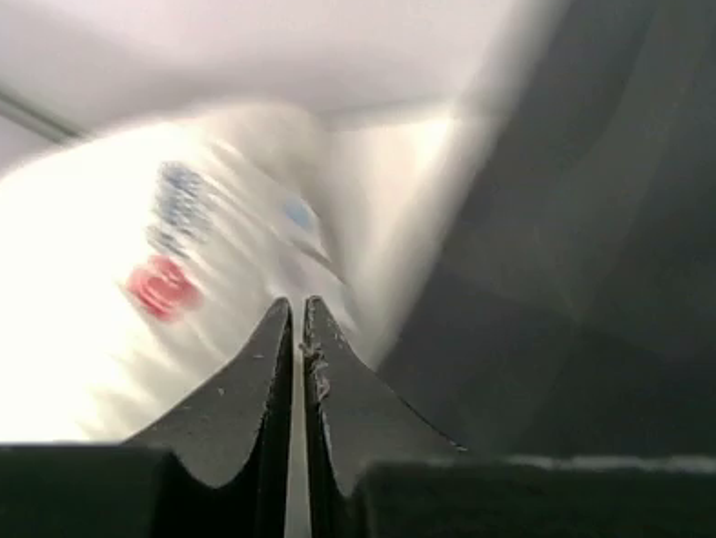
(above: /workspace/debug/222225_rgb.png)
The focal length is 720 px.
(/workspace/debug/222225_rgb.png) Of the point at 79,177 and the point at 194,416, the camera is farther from the point at 79,177.
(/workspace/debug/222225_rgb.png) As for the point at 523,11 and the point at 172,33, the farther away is the point at 172,33.
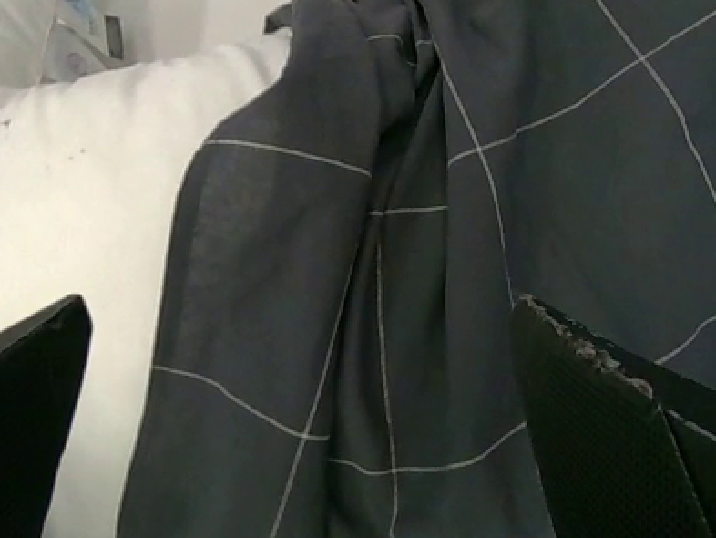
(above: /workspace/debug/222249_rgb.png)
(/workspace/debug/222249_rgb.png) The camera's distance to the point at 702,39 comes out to 26.6 cm.
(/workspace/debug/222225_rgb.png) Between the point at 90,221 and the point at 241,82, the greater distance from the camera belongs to the point at 241,82.
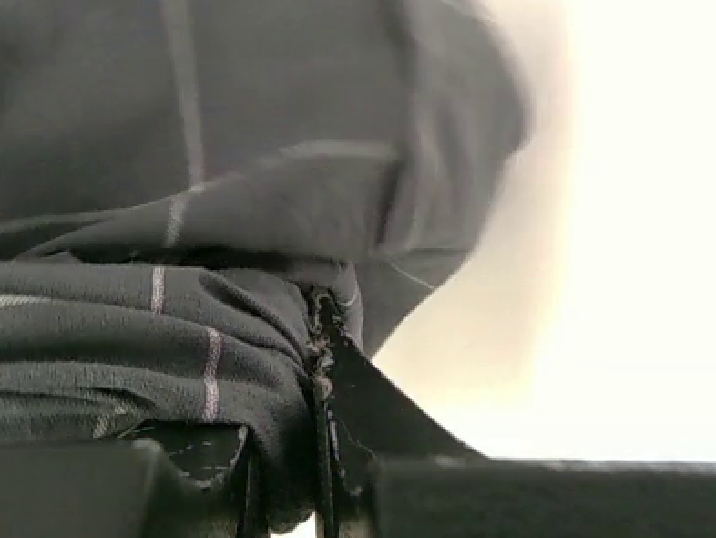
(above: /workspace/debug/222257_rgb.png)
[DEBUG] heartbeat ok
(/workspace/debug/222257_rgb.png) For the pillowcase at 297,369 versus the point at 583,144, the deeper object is the point at 583,144.
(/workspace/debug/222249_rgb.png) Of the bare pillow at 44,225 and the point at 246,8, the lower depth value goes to the bare pillow at 44,225.
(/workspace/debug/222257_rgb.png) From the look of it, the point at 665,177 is 22.8 cm from the camera.
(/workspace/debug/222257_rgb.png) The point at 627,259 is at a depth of 23.5 cm.
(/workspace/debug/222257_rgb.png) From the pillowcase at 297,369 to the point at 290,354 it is 0.4 cm.
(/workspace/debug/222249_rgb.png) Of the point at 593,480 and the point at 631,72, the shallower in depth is the point at 593,480.
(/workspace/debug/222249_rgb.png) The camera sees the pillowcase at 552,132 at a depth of 26.8 cm.
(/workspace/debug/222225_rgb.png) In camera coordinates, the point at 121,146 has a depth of 58.8 cm.
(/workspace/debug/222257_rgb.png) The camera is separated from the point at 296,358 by 10.8 cm.
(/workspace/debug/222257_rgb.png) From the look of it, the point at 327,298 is 13.4 cm from the camera.
